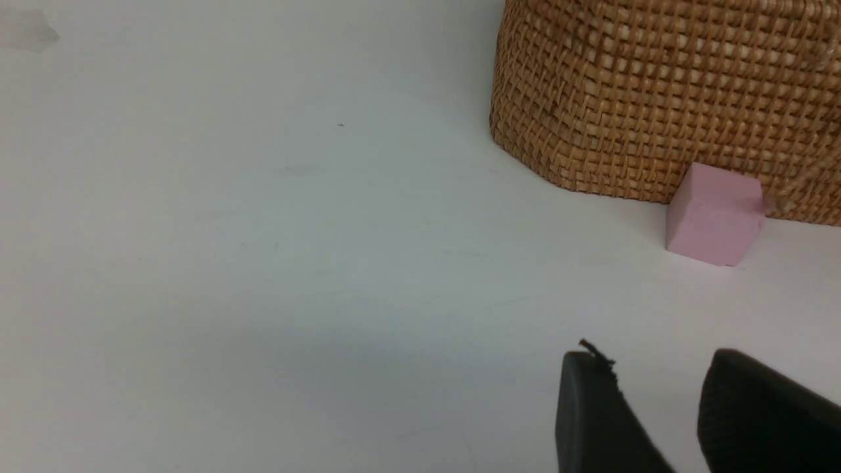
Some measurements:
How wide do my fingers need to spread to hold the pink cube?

approx. 4.5 centimeters

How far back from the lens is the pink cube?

approx. 28.3 centimeters

